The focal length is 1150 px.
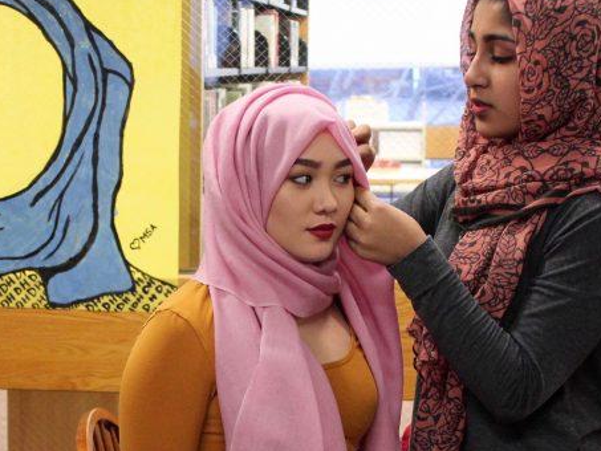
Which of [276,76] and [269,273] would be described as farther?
[276,76]

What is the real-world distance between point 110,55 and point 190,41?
0.65ft

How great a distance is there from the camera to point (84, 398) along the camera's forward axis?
3.02 metres

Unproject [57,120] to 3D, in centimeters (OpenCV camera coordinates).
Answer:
(-60, -26, 282)

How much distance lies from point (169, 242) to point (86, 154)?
0.97 feet

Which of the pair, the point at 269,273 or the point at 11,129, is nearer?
the point at 269,273

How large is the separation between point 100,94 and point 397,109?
893 mm

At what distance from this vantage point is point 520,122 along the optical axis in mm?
1515

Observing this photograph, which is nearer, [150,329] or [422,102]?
[150,329]

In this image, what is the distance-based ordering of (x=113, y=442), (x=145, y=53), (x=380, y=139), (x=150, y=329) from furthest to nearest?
(x=380, y=139), (x=145, y=53), (x=113, y=442), (x=150, y=329)

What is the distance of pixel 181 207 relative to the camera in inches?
112

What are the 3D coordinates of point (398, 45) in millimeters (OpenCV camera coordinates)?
(239, -441, 2879)

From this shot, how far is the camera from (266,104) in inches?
54.8

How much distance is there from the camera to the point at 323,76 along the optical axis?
2.89 meters

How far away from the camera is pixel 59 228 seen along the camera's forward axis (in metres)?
2.83

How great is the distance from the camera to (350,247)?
1.45m

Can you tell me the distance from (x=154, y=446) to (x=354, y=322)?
31 centimetres

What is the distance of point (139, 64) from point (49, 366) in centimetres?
78

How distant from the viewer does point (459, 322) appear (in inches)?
54.6

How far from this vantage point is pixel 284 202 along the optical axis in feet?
4.52

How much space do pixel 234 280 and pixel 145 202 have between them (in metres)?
1.47

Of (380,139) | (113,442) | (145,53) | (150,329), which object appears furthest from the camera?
(380,139)

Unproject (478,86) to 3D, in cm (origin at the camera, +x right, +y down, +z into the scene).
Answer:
(23, -18, 152)
